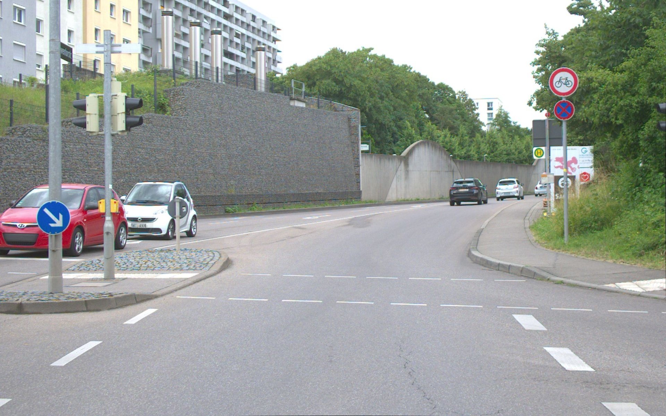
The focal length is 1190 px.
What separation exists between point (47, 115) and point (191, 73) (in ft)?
50.1

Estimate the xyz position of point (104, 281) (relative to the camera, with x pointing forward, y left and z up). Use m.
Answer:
(17.23, 3.28, -1.12)

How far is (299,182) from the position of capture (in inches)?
2547

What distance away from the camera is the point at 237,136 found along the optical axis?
57.5m

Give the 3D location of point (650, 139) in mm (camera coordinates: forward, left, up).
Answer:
(26048, -7012, 1401)

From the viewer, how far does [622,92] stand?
26.3 metres

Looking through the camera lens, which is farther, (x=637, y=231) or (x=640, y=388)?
(x=637, y=231)

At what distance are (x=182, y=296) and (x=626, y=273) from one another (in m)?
7.70

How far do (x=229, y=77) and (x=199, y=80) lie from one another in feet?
28.2

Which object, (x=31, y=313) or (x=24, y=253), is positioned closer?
(x=31, y=313)

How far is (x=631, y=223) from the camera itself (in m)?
26.6

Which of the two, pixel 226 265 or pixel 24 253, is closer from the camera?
pixel 226 265

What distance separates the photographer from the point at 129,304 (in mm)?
14216

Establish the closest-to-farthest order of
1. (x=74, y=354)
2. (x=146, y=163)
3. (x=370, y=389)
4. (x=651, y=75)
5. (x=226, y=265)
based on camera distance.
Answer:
(x=370, y=389), (x=74, y=354), (x=226, y=265), (x=651, y=75), (x=146, y=163)

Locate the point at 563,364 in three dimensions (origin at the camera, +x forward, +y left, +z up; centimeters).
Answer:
(1045, -204, -140)

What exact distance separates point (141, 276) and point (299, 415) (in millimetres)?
10508

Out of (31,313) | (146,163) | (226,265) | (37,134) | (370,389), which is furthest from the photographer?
(146,163)

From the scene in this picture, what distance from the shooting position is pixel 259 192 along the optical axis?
5853cm

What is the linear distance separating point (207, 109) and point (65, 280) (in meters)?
37.5

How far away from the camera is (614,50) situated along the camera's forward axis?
31236mm

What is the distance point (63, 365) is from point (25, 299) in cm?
406

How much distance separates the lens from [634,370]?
33.2 ft

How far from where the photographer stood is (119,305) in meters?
14.0
